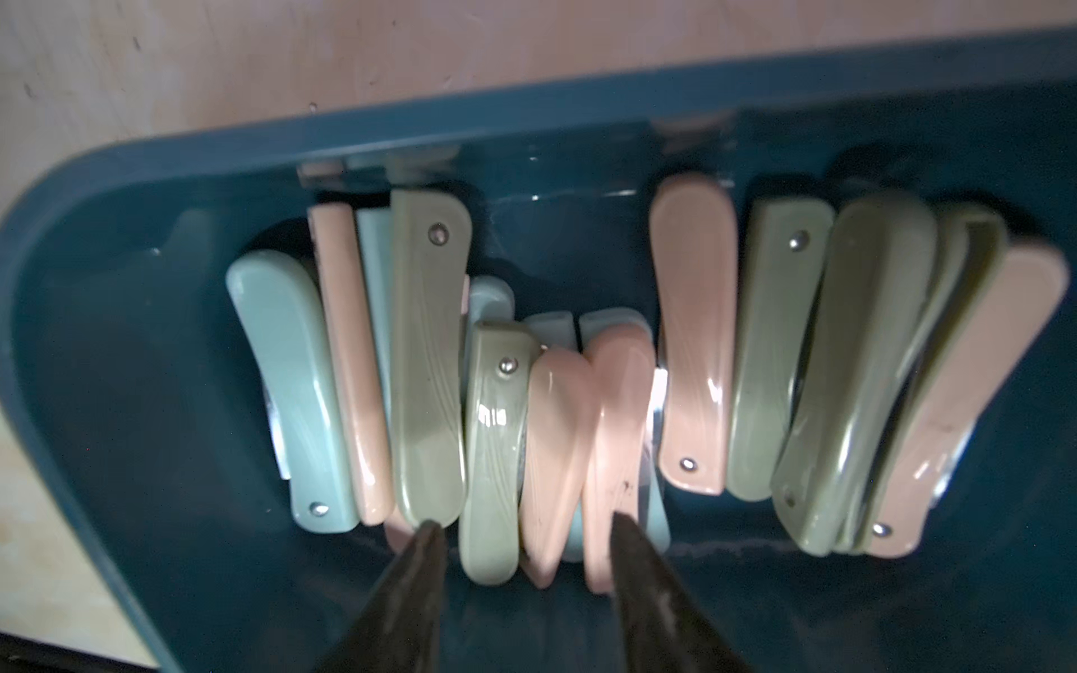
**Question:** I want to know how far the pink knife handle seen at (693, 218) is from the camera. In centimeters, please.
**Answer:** Roughly 10.5 centimeters from the viewpoint.

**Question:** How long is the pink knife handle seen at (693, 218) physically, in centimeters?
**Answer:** Looks like 9.6 centimeters.

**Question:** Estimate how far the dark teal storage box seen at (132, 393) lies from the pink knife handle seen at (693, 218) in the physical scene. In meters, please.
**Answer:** Close to 0.150 meters.

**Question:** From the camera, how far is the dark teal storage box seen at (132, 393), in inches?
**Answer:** It's roughly 3.6 inches from the lens.

